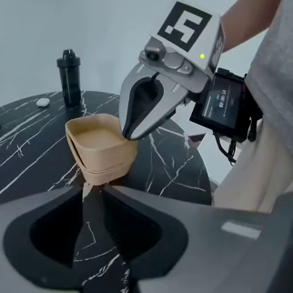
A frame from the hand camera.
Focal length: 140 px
Estimate depth: the black bottle at (x=68, y=79).
[A] 74 cm [B] 39 cm
-> [B] 39 cm
What's the depth of point (x=8, y=149) in this frame?
[A] 77 cm [B] 52 cm [C] 24 cm [D] 35 cm
-> [C] 24 cm
Looking at this photo, what's the depth of point (x=148, y=156)?
[A] 56 cm [B] 34 cm
-> [B] 34 cm
From the camera, how far is point (x=45, y=15)?
[A] 60 cm [B] 38 cm [C] 95 cm [D] 24 cm
-> [B] 38 cm
Which is the more faraway one, point (x=203, y=47) or point (x=210, y=65)?
[A] point (x=203, y=47) [B] point (x=210, y=65)
-> [B] point (x=210, y=65)
Camera distance of point (x=158, y=65)?
[A] 33 cm [B] 113 cm [C] 61 cm [D] 18 cm
-> [D] 18 cm
Estimate, in the real 3D scene, the distance from point (x=148, y=156) to the black bottle at (x=68, y=79).
[A] 23 cm [B] 60 cm [C] 37 cm
-> [C] 37 cm
What's the z-distance of point (x=7, y=70) from the camera?
[A] 9 cm [B] 4 cm [C] 19 cm [D] 42 cm
-> [D] 42 cm
